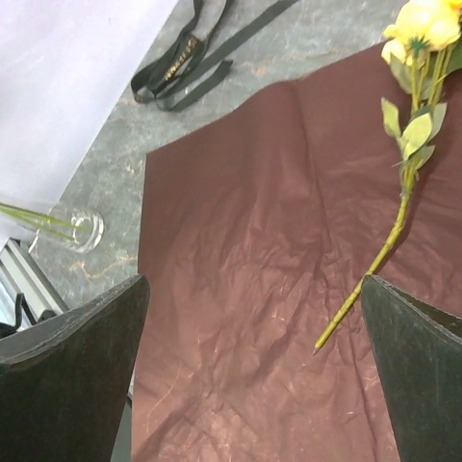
> how far is the hand from the yellow bloom seen at [428, 23] at the finger tips
Report lengths in cm.
roughly 30.5cm
